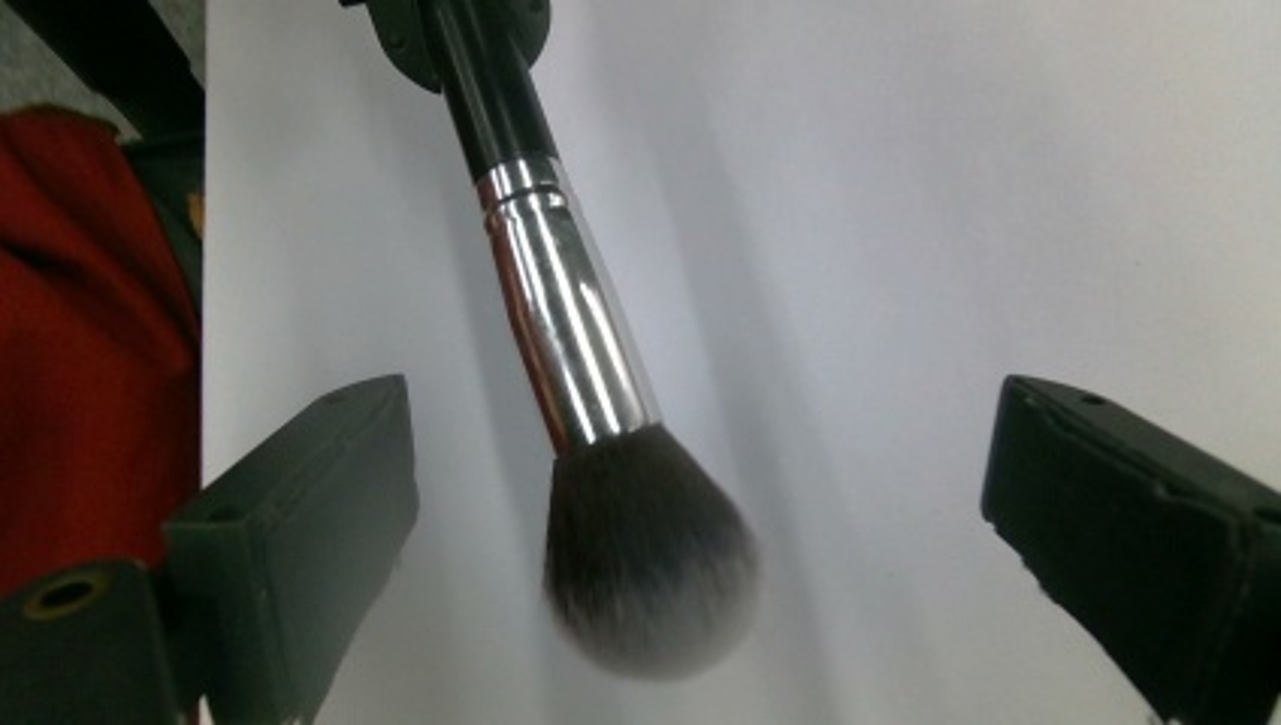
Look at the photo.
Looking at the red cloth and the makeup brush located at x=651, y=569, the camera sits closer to the makeup brush.
